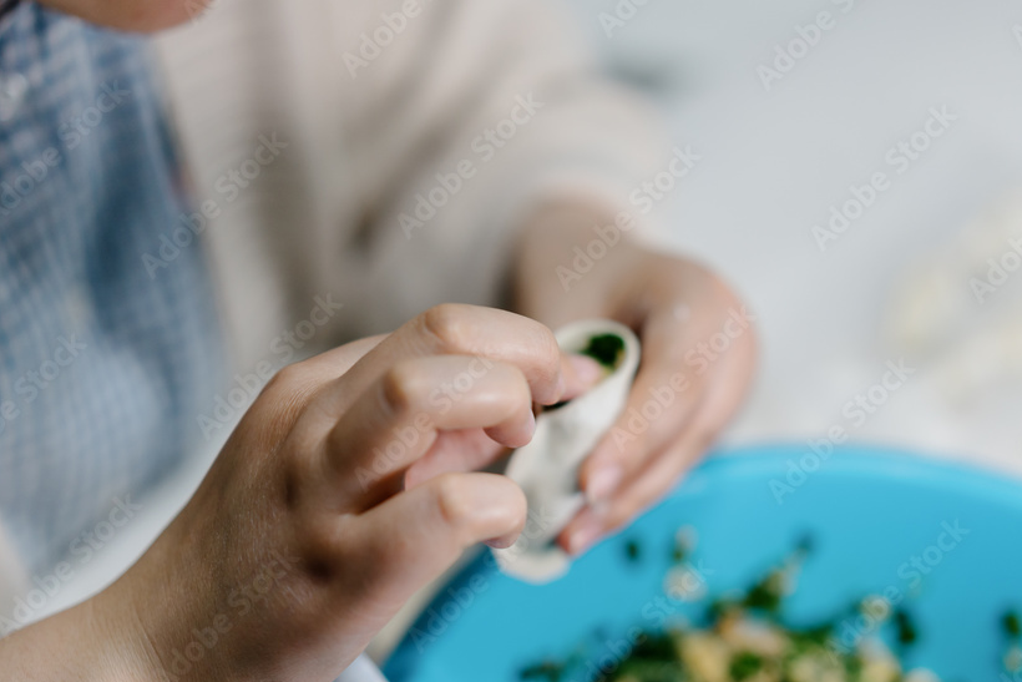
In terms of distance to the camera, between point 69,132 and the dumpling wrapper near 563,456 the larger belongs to point 69,132.
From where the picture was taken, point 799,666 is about 15.3 in away.
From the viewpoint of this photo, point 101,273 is 17.0 in away.
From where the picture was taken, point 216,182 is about 17.3 in away.
